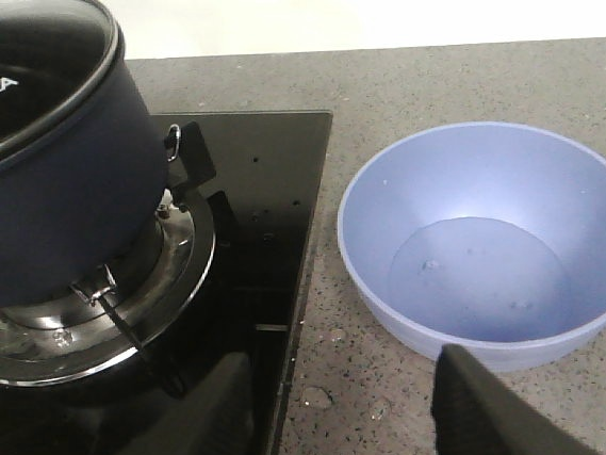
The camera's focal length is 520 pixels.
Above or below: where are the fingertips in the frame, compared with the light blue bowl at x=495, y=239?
below
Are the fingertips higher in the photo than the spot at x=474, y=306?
no
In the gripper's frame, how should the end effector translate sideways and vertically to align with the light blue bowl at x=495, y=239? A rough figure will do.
10 cm to the right / 4 cm down
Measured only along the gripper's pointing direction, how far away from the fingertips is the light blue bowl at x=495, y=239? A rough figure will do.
~21 cm
